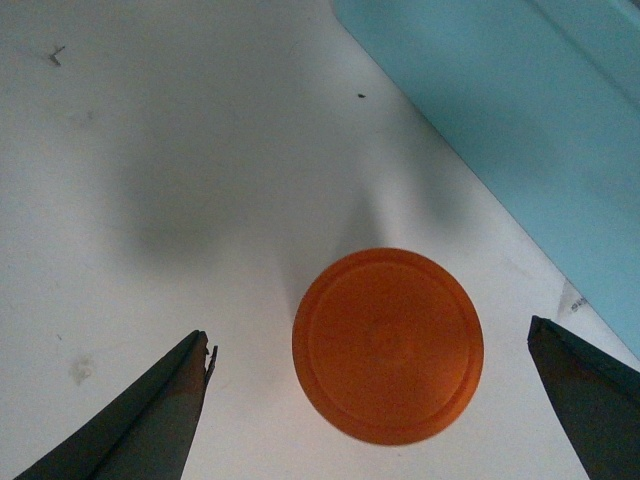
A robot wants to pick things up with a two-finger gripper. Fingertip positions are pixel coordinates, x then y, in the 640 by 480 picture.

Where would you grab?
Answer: [[355, 237], [378, 464]]

